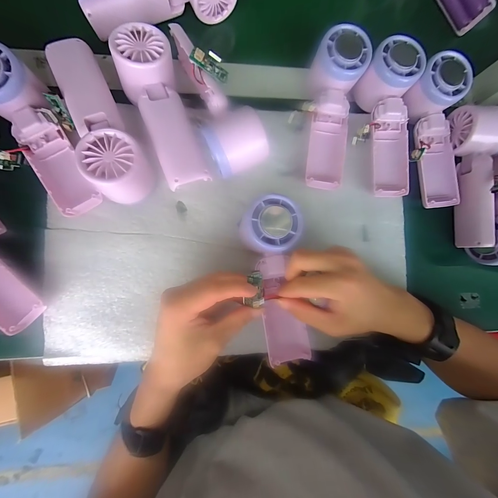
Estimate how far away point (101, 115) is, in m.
0.205
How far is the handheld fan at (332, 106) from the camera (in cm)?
26.3
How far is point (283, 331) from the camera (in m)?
0.218
